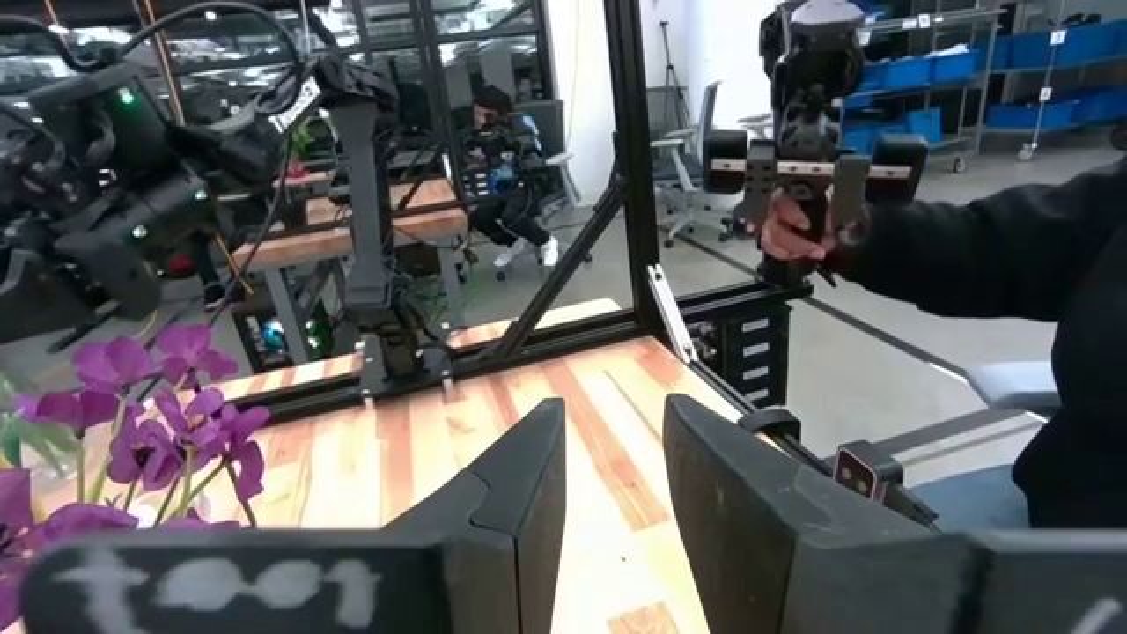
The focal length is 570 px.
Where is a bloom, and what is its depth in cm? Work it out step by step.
Location: (115, 363)
Edge pixels: (110, 342), (120, 391)
Size in pixels = sqrt((120 - 110)^2 + (391 - 342)^2) = 50 px
Actual size ≈ 1.8 cm
Distance from the camera = focal length * actual size / size in pixels = 570 * 1.8 / 50 = 20.5 cm
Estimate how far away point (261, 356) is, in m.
2.480
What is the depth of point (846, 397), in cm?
227.0
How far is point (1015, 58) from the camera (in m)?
5.022
